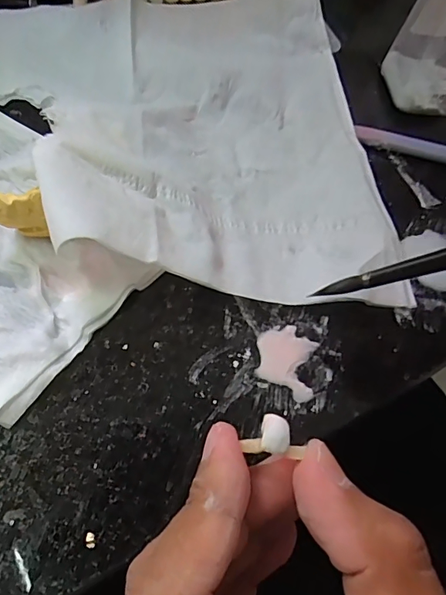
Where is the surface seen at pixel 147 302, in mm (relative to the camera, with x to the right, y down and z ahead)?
(-28, 2, 154)

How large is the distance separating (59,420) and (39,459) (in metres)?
0.01

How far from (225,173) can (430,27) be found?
13.2 cm

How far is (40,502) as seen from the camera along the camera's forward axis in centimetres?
11.3

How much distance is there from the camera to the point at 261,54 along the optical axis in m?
0.23

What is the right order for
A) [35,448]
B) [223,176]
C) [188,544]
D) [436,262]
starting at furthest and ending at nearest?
[223,176] → [436,262] → [35,448] → [188,544]

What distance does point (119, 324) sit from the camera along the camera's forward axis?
14.7 cm

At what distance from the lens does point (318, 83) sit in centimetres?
22.8

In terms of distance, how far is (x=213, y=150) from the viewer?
7.81 inches

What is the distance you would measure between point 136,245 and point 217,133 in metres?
0.09

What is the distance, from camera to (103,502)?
0.12 metres

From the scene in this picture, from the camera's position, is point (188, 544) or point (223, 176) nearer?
point (188, 544)

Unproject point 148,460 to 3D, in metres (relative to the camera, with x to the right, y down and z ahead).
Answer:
(-0.023, 0.048, 0.126)

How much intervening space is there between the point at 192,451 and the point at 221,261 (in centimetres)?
6.6

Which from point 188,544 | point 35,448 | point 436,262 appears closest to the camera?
point 188,544

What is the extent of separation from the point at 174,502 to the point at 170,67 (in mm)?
193

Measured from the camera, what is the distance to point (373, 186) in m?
0.20

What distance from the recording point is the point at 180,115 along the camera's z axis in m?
0.20

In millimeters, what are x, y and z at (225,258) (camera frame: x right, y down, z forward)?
(-1, -13, 163)

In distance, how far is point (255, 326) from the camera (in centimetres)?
15.9

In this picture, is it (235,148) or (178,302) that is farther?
(235,148)

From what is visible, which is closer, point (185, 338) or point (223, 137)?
point (185, 338)

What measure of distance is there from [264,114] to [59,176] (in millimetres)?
117
